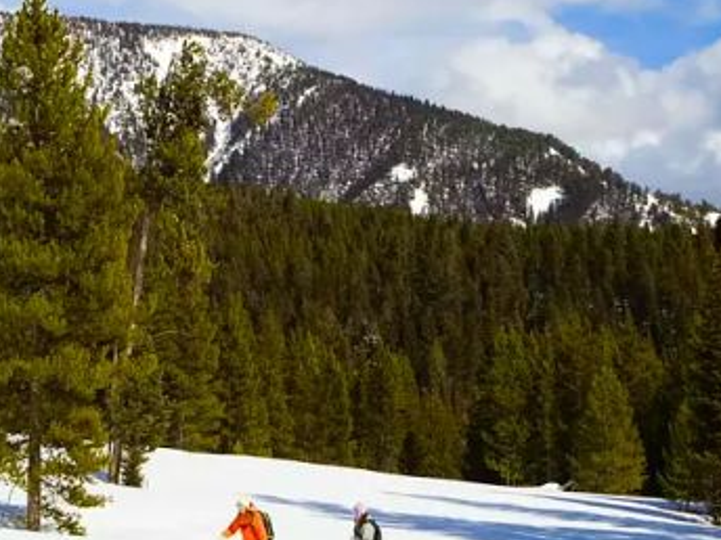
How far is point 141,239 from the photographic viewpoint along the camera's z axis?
30145 millimetres

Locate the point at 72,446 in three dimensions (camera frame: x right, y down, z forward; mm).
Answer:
(-6266, 3869, 20446)

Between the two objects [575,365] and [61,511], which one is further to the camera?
[575,365]

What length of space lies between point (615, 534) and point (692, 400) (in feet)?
37.2

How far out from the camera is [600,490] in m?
65.0

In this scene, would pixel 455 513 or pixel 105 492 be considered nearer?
pixel 105 492

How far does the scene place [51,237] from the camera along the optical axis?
69.0 ft

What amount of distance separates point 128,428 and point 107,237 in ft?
45.2

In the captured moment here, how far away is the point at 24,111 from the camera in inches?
839

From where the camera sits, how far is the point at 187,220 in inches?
1228

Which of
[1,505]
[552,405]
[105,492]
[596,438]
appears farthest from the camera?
[552,405]

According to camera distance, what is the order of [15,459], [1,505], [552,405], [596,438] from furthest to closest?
[552,405] → [596,438] → [1,505] → [15,459]

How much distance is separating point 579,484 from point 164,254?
4193 centimetres

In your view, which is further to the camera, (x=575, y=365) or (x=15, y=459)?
(x=575, y=365)

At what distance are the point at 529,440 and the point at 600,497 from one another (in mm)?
29257

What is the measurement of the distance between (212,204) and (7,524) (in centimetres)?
1273

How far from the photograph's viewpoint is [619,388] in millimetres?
67609

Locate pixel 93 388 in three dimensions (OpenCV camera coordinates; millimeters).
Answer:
(-5852, 2604, 20651)

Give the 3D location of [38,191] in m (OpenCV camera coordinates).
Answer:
(-7.08, -1.74, 20.61)

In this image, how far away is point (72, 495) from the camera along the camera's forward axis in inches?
813

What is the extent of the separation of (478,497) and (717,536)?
11404 millimetres

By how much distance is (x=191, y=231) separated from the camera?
1239 inches

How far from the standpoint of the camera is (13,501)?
2567cm
